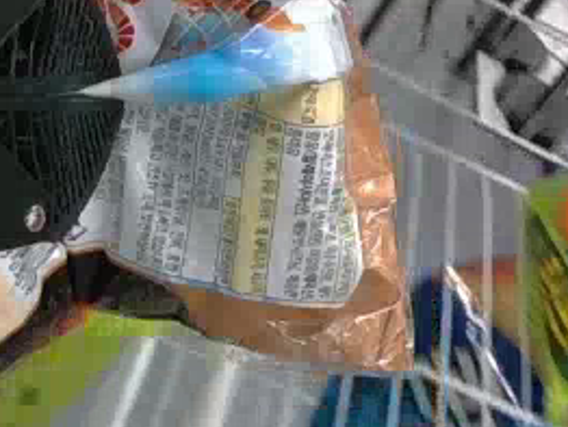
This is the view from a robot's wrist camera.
**Tell me which of pixel (44, 124) and pixel (514, 317) is more distant from the lens.**
pixel (514, 317)

**pixel (391, 24) or pixel (63, 170) nearer to camera**
pixel (63, 170)

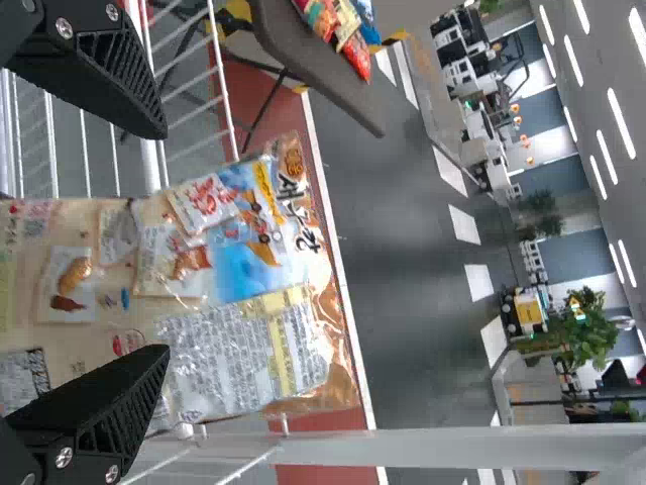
**Tell me which of pixel (20, 315) and pixel (208, 442) is more distant from the lens.**
pixel (208, 442)

